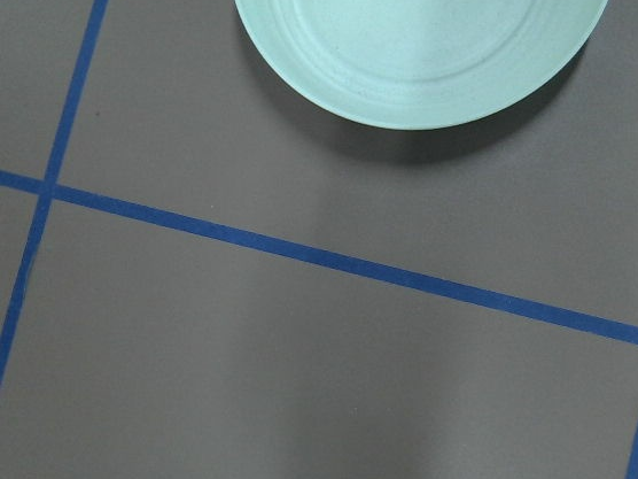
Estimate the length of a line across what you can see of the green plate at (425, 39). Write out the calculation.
Physical size ≈ 17.3 cm
Edge pixels: (266, 62), (568, 62)
Apparent size = 568 - 266 = 302 px
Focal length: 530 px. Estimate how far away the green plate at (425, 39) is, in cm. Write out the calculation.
Distance from the camera = focal length * physical size / apparent size = 530 * 17.3 / 302 = 30.4 cm
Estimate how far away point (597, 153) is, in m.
0.320
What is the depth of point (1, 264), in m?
0.359
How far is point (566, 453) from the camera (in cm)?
31.4
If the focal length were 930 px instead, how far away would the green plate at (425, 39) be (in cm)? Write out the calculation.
Distance from the camera = focal length * physical size / apparent size = 930 * 17.3 / 302 = 53.3 cm
